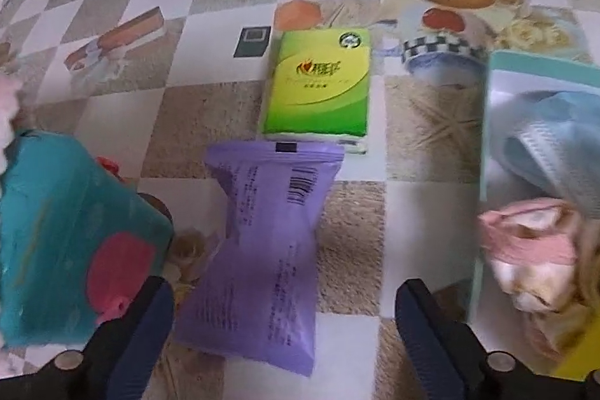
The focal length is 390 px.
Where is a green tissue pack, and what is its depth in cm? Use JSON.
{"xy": [319, 91], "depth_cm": 17.7}
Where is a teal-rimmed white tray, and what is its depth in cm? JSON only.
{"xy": [593, 85], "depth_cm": 14.8}
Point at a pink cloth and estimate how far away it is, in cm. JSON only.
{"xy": [529, 245], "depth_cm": 11.0}
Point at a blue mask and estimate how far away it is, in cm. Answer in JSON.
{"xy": [565, 144], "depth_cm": 12.8}
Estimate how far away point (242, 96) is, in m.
0.22
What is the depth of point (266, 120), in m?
0.18
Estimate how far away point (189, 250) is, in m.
0.19
